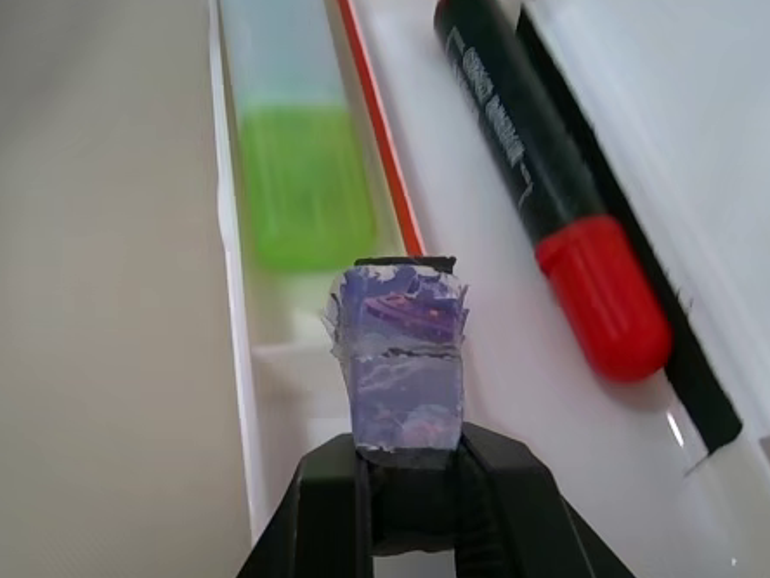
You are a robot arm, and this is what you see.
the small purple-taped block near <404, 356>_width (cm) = 1.7
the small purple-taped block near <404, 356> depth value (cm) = 9.2
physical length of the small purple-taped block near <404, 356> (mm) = 29
